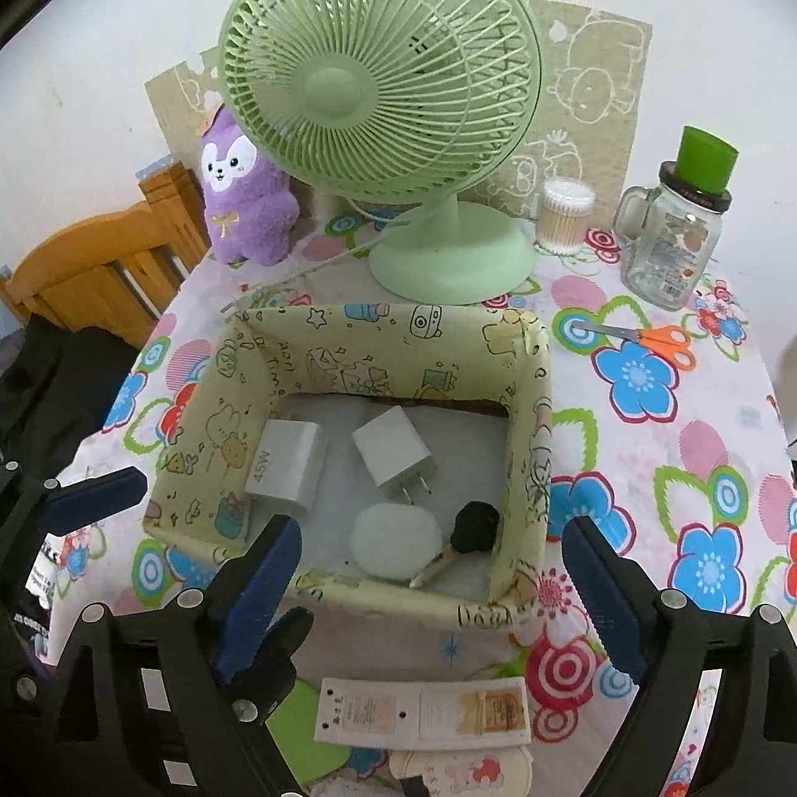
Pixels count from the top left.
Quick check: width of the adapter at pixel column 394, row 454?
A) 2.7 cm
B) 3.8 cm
B

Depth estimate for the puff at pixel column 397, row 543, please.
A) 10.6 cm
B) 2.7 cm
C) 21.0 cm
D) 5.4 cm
C

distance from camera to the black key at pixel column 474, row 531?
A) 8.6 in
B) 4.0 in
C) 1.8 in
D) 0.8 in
A

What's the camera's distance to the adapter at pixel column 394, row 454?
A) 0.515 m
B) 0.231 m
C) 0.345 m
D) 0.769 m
B

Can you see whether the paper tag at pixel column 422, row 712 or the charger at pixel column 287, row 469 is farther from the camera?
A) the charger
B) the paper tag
A

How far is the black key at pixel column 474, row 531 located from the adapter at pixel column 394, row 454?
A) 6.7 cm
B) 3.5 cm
A

